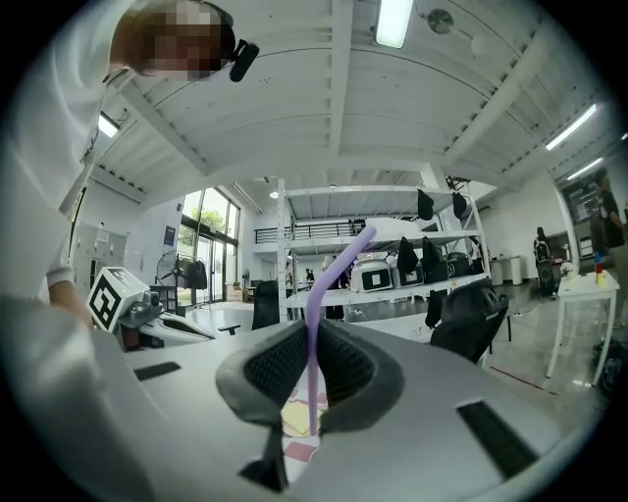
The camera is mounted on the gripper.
> In terms of distance to the camera, which is greater: the point at 272,223 or the point at 219,310? Use a full sentence.
Between the point at 272,223 and the point at 219,310, the object deeper in the scene is the point at 272,223.
> Which is farther from the spot the photo was taken from, the point at 363,262 or the point at 369,157? Use a full sentence.
Of the point at 363,262 and the point at 369,157, the more remote from the camera is the point at 369,157.
> Could you estimate how far the point at 391,222 is from the camera, in cm? Use a full sentence.
From where the picture was taken, the point at 391,222 is about 450 centimeters away.
> I'm trying to figure out if the point at 309,200 or the point at 179,302 is closer to the camera. Which? Use a full sentence.
In this photo, of the point at 309,200 and the point at 179,302, the one closer to the camera is the point at 309,200.
> Using depth, how far is the point at 179,302 from the point at 363,262, in cm? Use a full sentence.
The vector from the point at 179,302 to the point at 363,262 has a length of 477 centimeters.
